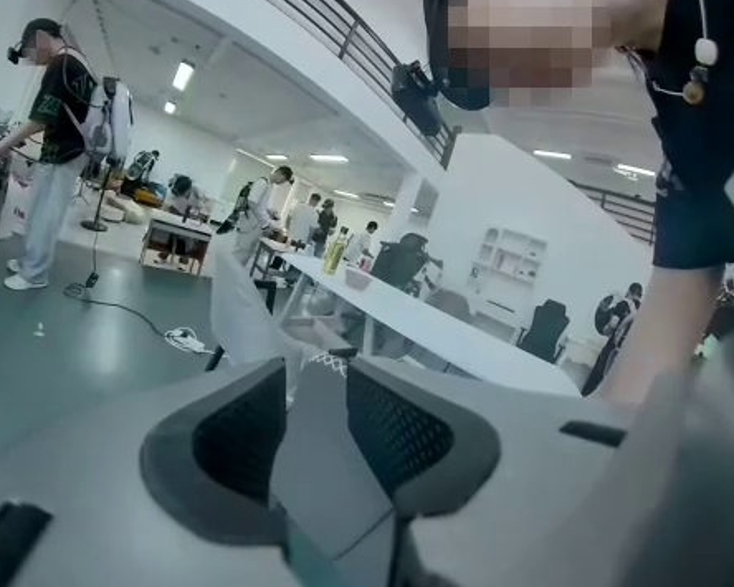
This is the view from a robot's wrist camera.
**Question:** Estimate depth: the point at x=448, y=240.
**Answer:** The depth is 3.98m.

**Question:** Looking at this photo, what's the depth of the point at x=490, y=121?
**Answer:** Somewhere near 4.88m.

**Question:** is the point at x=381, y=91 closer than 2m to the camera
Yes or no?
**Answer:** No.

